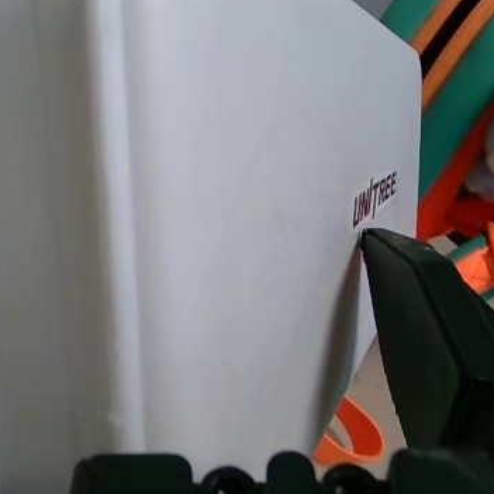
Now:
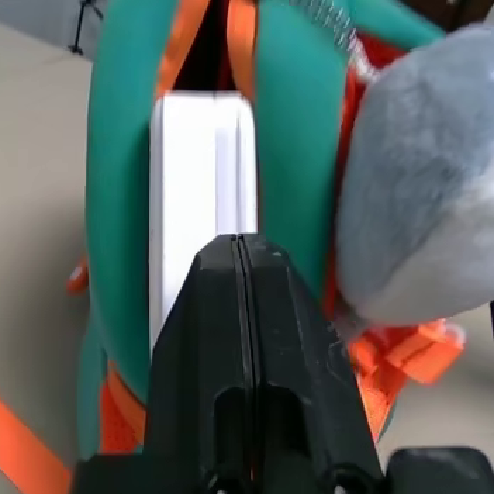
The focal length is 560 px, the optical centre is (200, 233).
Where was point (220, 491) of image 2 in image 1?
on the gripper
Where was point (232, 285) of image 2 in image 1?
on the gripper
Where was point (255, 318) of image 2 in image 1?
on the gripper
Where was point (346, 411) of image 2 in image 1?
on the gripper
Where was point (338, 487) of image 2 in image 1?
on the gripper
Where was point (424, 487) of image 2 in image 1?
on the gripper
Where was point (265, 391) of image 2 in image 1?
on the gripper
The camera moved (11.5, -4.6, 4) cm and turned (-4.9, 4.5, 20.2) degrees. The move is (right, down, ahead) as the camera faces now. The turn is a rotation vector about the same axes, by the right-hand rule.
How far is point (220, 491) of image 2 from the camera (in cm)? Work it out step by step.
Same point in image 1: it moves with the camera, so can't triangulate
Estimated depth ≈ 6.4 cm
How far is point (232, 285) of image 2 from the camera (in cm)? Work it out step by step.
Same point in image 1: it moves with the camera, so can't triangulate
Estimated depth ≈ 9.9 cm
